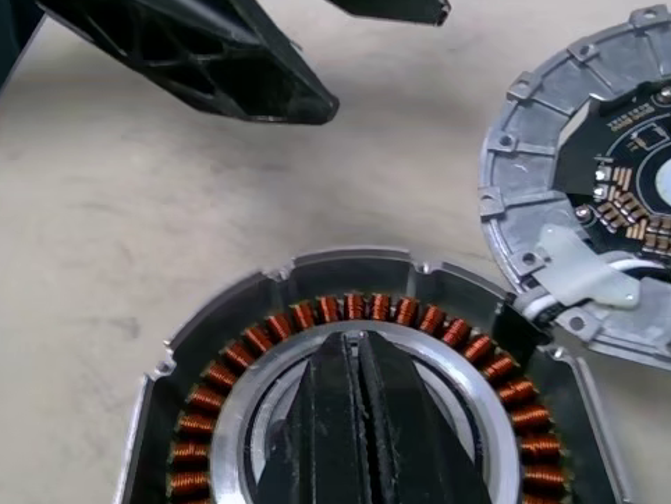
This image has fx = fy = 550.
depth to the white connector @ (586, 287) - 0.111 m
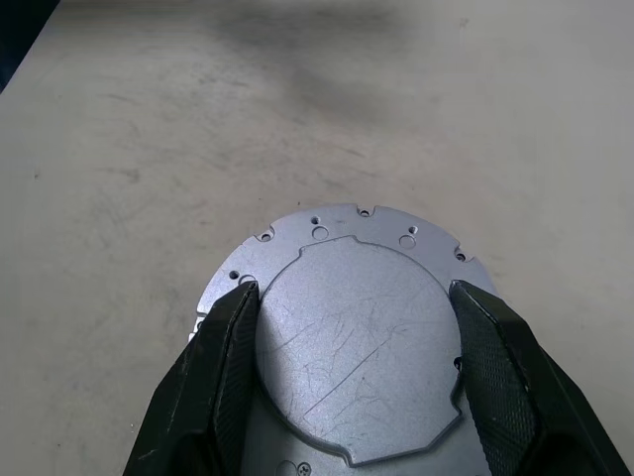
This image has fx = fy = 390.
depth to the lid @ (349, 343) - 0.096 m
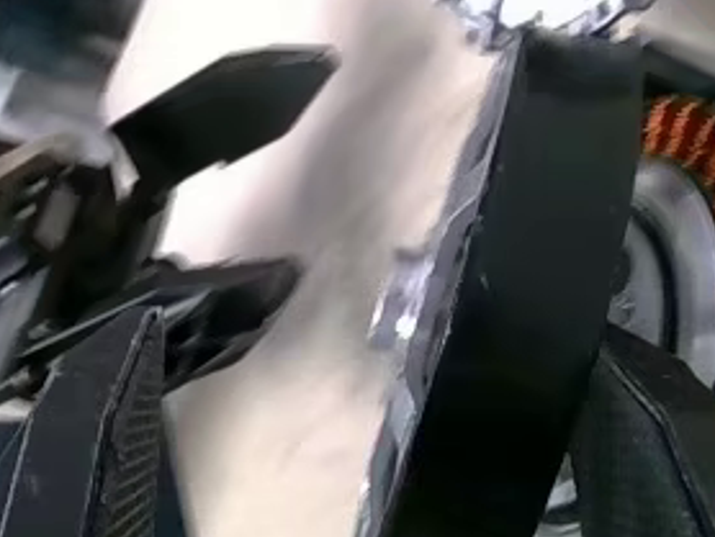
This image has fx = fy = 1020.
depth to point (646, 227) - 0.133 m
